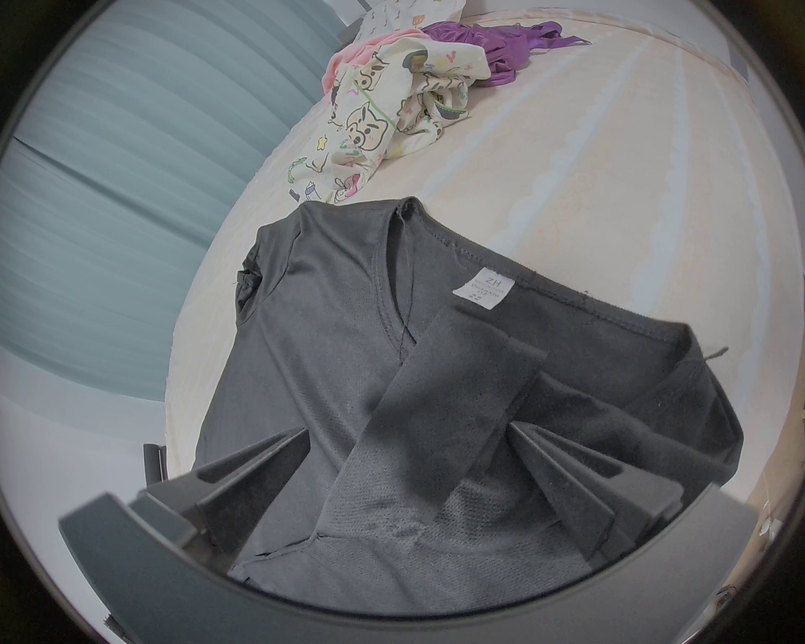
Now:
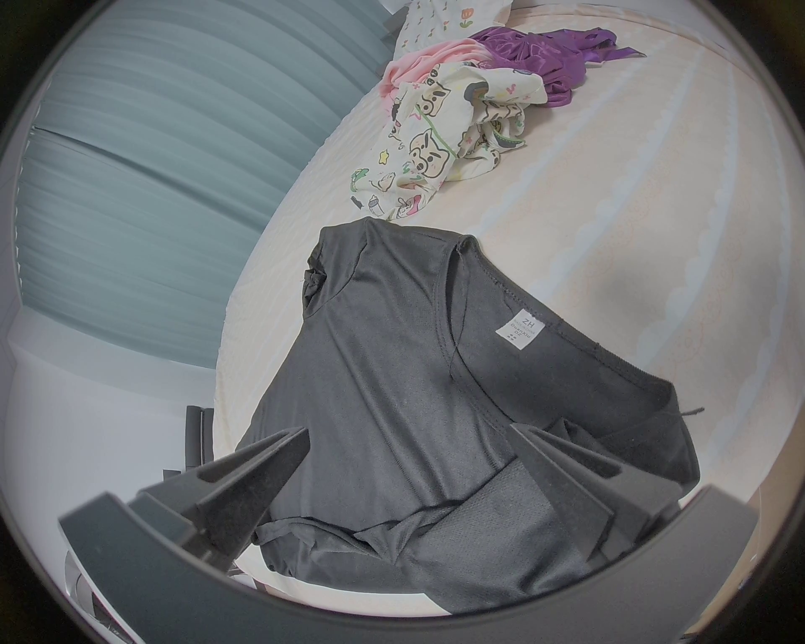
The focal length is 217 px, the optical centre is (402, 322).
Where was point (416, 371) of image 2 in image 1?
[359, 365]
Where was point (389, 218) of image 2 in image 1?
[326, 202]
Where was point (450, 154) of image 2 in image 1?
[389, 124]
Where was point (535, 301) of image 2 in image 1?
[497, 257]
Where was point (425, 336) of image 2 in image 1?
[366, 320]
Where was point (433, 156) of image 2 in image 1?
[370, 128]
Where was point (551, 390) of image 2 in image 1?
[537, 361]
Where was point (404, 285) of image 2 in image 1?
[340, 266]
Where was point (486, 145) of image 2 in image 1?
[427, 117]
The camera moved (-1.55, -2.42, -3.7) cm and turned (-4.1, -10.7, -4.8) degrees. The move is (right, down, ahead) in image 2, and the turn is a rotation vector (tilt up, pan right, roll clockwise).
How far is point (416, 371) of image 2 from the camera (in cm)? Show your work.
Same point in image 1: (359, 365)
Lens distortion: small
With the camera's turn undone = (359, 365) rotated by (4.1, 10.7, 4.8) degrees = (398, 346)
Parallax in y = 346 - 371 = -25 px
Pixels from centre = 346 - 322 = 24 px
Depth = (focal length · move down - pixels from centre · move ahead) / parallax = (217 · (-2.42) - 24 · (-3.7)) / (-25) = (-525.14 - (-88.8)) / (-25) = -436.34 / (-25) = 17.5 cm
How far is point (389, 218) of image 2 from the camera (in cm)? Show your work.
Same point in image 1: (326, 202)
Lens distortion: too large to triangulate
Depth ≈ 25.9 cm
